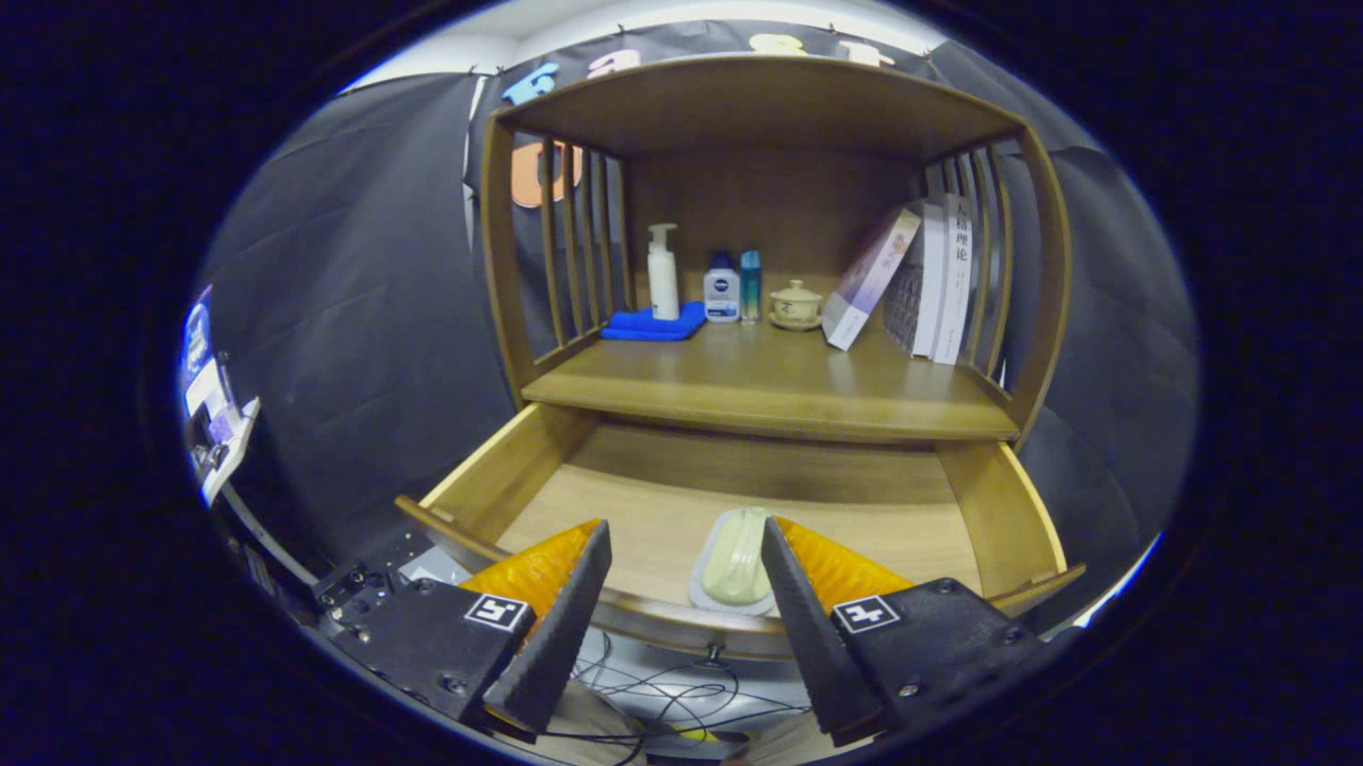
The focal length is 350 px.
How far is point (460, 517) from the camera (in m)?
0.244
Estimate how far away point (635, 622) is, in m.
0.154
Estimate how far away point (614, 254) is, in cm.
54.8
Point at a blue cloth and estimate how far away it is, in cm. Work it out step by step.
Position in the image: (631, 326)
Opposite edges: (601, 332), (705, 318)
Apparent size = sqrt((705 - 601)**2 + (332 - 318)**2) = 105 px
Actual size ~ 16.2 cm
Depth = focal length * actual size / apparent size = 350 * 16.2 / 105 = 54.0 cm
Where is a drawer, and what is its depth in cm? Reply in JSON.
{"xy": [930, 506], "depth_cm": 30.0}
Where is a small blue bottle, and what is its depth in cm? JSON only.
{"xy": [750, 262], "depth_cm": 50.1}
